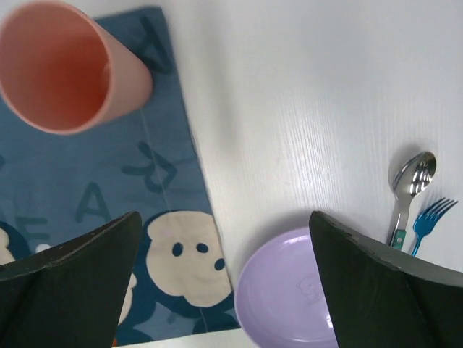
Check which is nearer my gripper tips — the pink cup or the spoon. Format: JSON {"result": "pink cup"}
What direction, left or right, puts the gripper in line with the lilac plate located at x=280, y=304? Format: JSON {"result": "right"}
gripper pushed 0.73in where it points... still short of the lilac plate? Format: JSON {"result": true}
